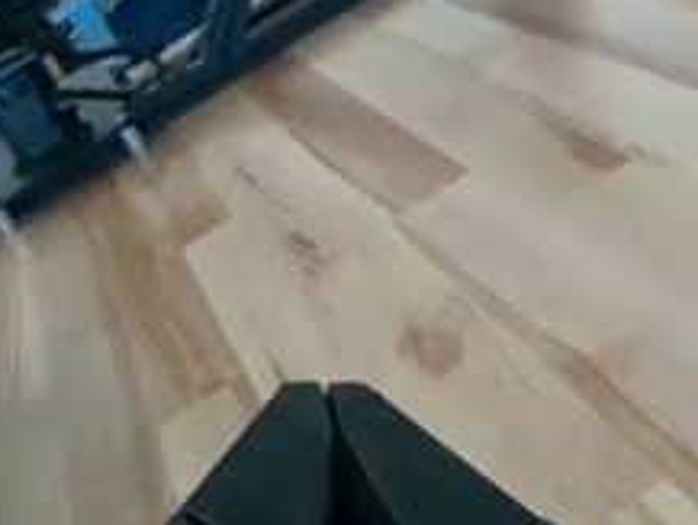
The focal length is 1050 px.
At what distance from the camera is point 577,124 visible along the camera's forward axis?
1.594 ft

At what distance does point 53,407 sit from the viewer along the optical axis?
49.2 cm

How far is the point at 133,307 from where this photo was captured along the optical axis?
0.54 m

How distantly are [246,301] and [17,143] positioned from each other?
336mm

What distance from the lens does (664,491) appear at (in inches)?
11.65

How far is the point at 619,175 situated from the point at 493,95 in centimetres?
12.9

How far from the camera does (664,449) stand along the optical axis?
1.013 feet

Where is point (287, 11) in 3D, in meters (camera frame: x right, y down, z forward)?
(-0.048, -0.187, 0.778)

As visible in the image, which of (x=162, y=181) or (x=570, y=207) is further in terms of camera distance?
(x=162, y=181)

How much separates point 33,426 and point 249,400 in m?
0.13

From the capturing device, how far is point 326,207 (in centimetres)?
53.2

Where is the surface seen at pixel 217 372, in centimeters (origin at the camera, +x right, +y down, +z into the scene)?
(-5.8, 4.7, 45.0)

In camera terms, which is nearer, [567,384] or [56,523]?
[567,384]

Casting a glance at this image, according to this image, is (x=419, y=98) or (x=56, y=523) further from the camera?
(x=419, y=98)

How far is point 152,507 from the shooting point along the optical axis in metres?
0.39

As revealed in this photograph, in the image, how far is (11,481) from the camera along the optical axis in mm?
453

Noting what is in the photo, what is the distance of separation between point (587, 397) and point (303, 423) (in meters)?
0.26

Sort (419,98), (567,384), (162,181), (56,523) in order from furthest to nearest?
(162,181) > (419,98) > (56,523) > (567,384)

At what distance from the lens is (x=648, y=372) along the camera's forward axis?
33.6 centimetres

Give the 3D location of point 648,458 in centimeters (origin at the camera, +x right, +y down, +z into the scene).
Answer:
(8.5, 5.6, 30.8)

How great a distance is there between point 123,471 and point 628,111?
268 millimetres

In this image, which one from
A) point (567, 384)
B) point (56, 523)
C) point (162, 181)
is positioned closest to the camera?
point (567, 384)

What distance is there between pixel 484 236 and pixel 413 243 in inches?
1.39
